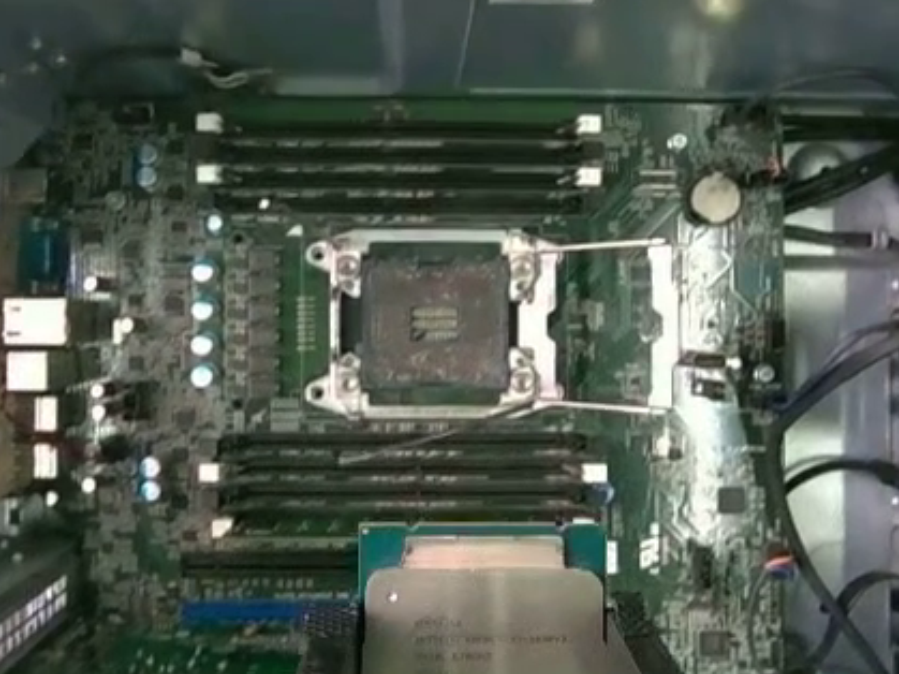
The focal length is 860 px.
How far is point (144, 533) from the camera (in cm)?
34.1
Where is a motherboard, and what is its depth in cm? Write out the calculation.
Location: (494, 310)
Endpoints: (78, 398), (778, 386)
Apparent size = √((778 − 78)² + (398 − 386)²) = 700 px
Real size ≈ 28.2 cm
Distance from the camera = focal length × real size ÷ apparent size = 860 × 28.2 ÷ 700 = 34.6 cm
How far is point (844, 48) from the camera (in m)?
0.272
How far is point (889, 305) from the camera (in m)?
0.363
